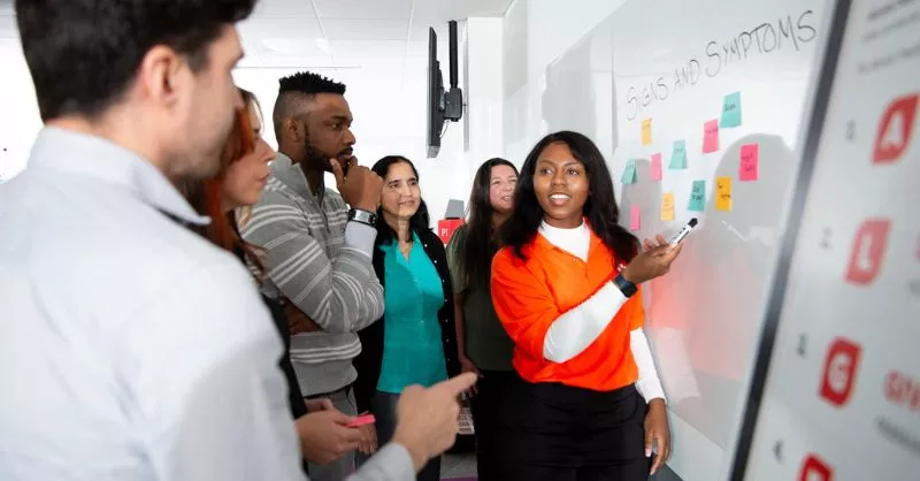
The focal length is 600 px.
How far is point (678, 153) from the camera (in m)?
1.589
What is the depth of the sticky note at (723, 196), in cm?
139.4
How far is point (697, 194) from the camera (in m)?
1.504
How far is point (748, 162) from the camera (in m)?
1.291
